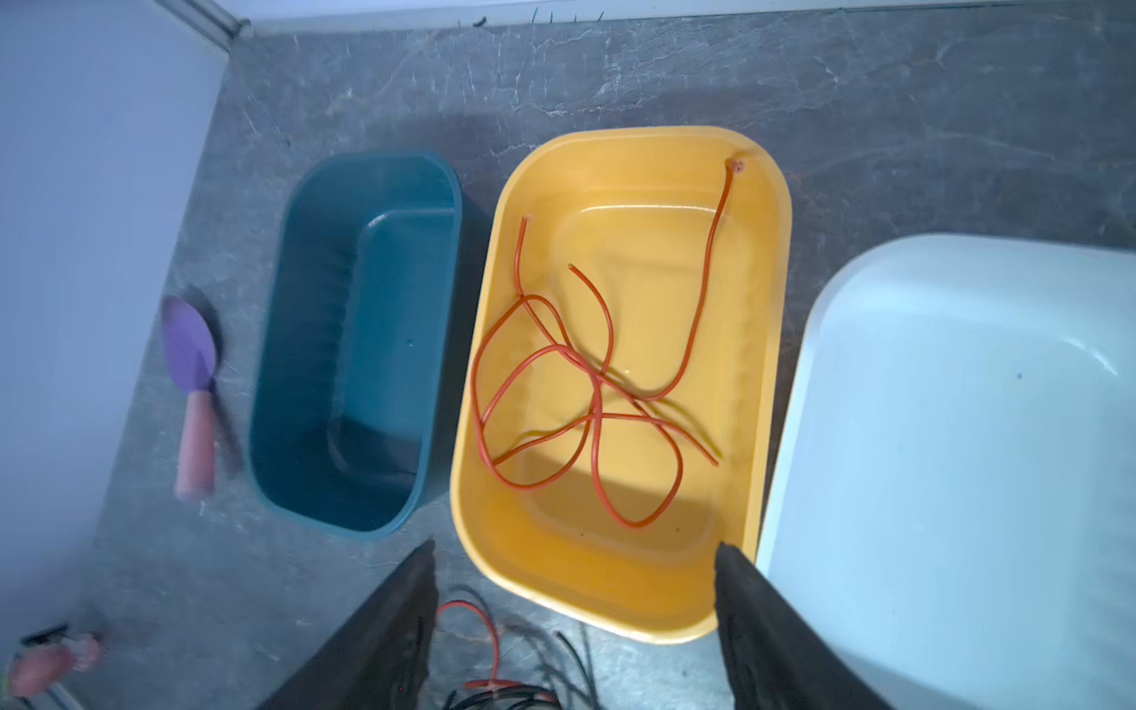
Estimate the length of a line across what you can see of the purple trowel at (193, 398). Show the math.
Actual size ≈ 20.0 cm
Edge pixels: (186, 301), (201, 500)
Size in pixels = sqrt((201 - 186)^2 + (500 - 301)^2) = 200 px
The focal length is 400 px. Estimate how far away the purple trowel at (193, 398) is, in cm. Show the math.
Distance from the camera = focal length * actual size / size in pixels = 400 * 20.0 / 200 = 40.0 cm
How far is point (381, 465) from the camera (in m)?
0.328
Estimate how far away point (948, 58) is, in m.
0.235
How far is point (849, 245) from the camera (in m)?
0.239
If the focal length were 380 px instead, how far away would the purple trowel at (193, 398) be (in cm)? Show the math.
Distance from the camera = focal length * actual size / size in pixels = 380 * 20.0 / 200 = 38.0 cm
